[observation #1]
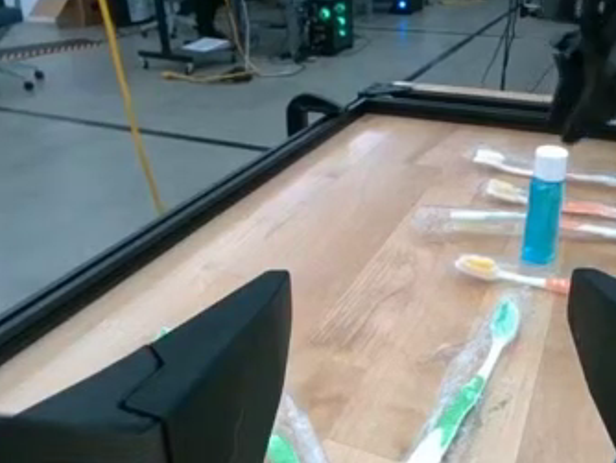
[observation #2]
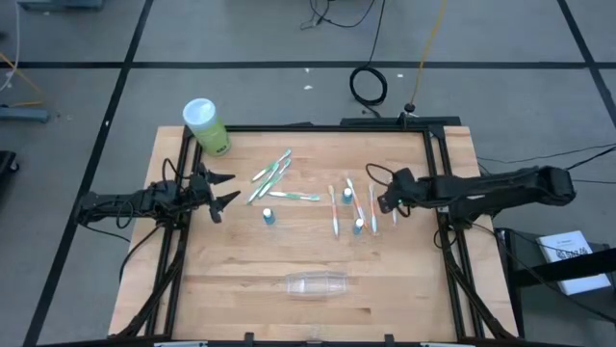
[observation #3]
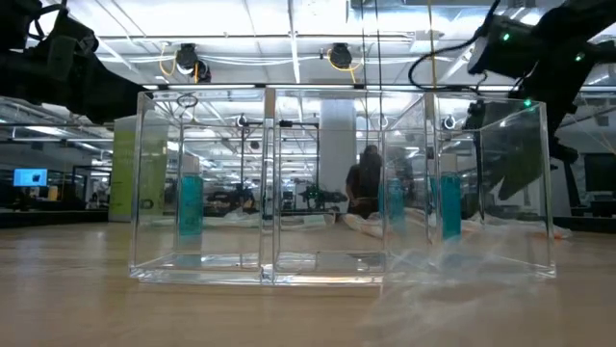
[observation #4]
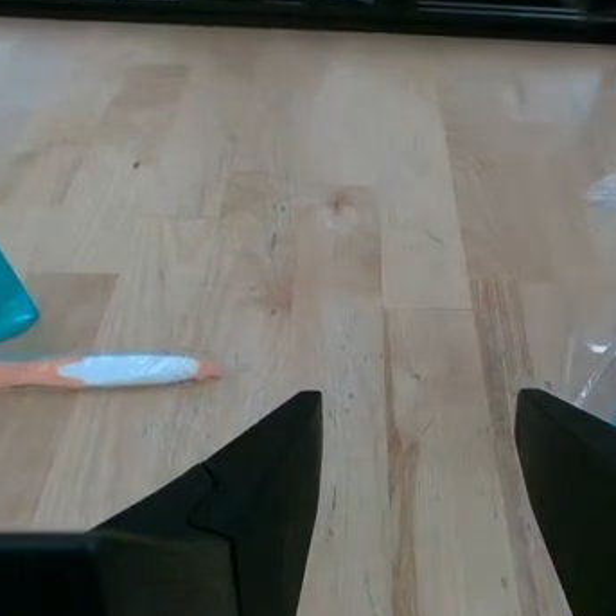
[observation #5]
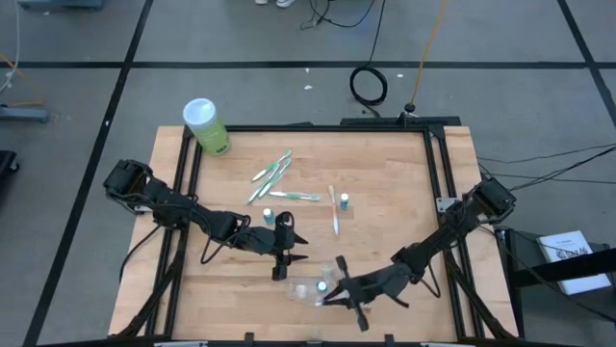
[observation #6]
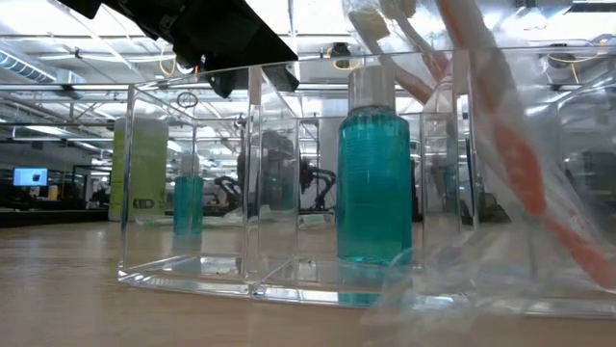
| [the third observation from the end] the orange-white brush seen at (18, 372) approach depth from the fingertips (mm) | 140 |
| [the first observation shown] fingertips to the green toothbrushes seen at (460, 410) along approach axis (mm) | 165 |
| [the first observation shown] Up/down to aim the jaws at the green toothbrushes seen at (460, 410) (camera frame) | down |
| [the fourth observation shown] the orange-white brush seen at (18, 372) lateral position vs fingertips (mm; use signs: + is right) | -167 |
